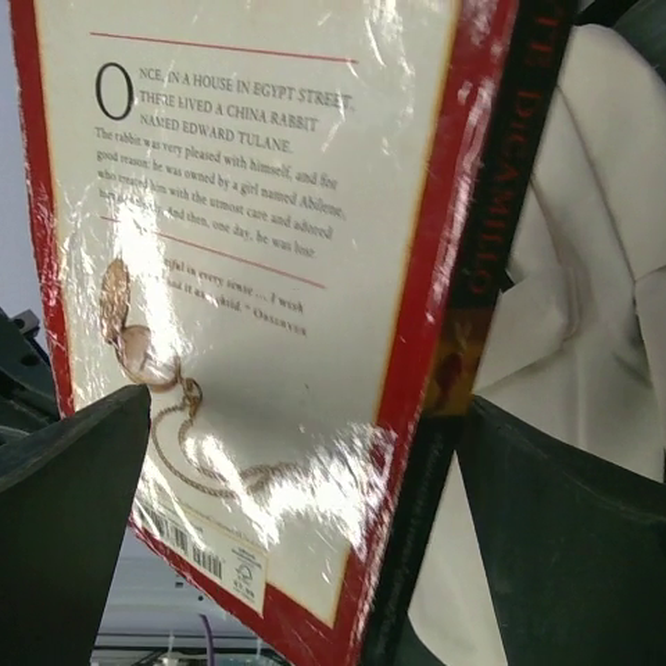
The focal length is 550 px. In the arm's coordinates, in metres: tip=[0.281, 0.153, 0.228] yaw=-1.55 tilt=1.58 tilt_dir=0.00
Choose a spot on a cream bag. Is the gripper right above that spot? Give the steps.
Cream bag: pixel (613, 278)
Where the gripper would land: (299, 398)
Error right in the image: about -0.017 m, ignoring height (the point only appears right of the landing spot because of the viewpoint)
Error up in the image: about 0.116 m
Image right, in the arm's axes = (cos(yaw), sin(yaw)) = (cos(-1.55), sin(-1.55)) = (0.021, -1.000)
Image up, in the arm's axes = (-sin(yaw), cos(yaw)) = (1.000, 0.021)
Move = error right * image right + error up * image up = -0.017 * (0.021, -1.000) + 0.116 * (1.000, 0.021) = (0.116, 0.019) m
Goal = tip + move = (0.281, 0.153) + (0.116, 0.019) = (0.397, 0.172) m
Length of the move = sqrt(0.116^2 + 0.019^2) = 0.118 m
Lined up (within 0.02 m)? 0.118 >= 0.02, so no
